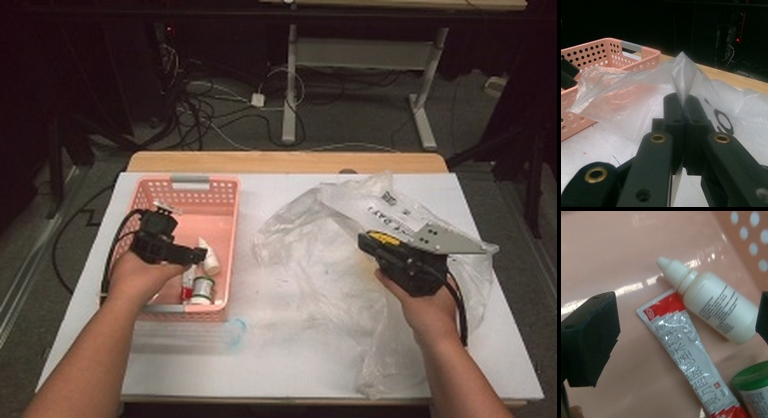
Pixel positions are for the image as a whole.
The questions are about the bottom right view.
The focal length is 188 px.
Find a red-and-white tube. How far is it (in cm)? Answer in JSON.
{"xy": [685, 350], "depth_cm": 12.7}
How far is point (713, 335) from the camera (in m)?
0.148
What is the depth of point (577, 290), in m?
0.141
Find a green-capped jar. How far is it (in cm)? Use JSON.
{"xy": [764, 380], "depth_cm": 10.9}
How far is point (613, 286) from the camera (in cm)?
14.6
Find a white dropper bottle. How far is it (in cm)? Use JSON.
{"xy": [711, 302], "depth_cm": 12.2}
